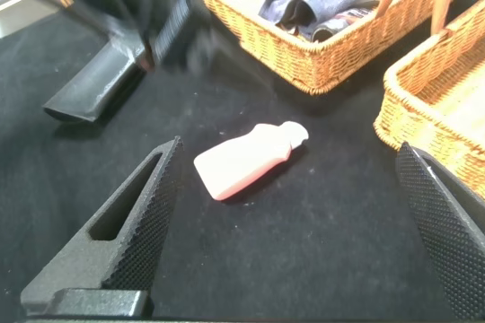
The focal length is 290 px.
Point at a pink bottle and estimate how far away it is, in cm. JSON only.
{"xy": [231, 165], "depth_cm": 28.2}
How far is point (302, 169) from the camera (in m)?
0.30
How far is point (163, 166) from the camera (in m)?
0.10
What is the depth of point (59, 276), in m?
0.07
